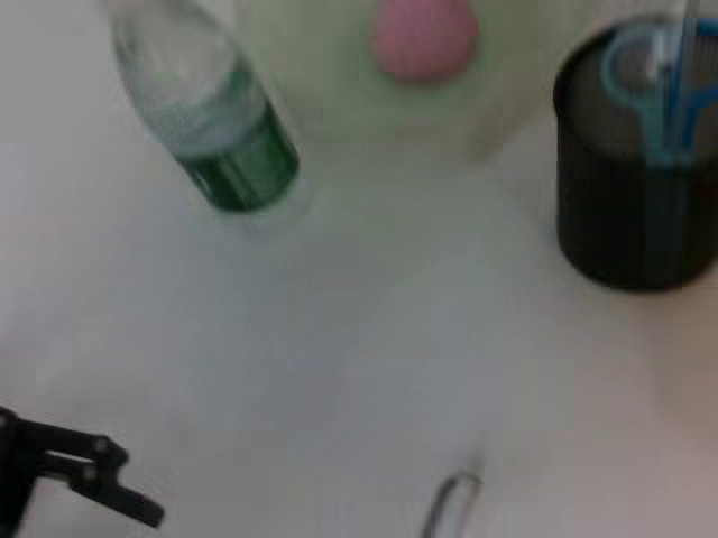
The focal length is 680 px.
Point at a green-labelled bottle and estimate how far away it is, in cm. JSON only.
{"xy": [214, 124], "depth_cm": 32.5}
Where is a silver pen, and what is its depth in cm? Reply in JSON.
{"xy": [448, 506], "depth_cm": 29.3}
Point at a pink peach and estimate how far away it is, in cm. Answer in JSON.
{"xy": [425, 34], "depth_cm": 40.5}
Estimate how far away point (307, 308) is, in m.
0.374
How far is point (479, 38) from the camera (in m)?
0.419
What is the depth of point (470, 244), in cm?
37.0
